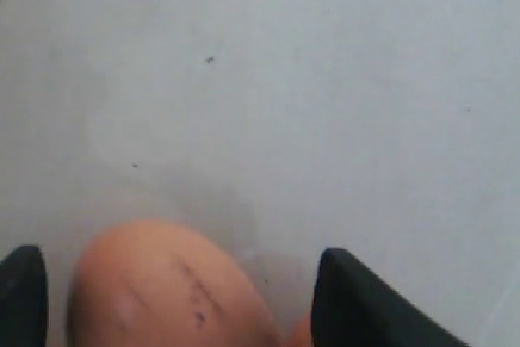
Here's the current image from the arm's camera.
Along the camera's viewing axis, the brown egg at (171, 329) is 11 cm out.
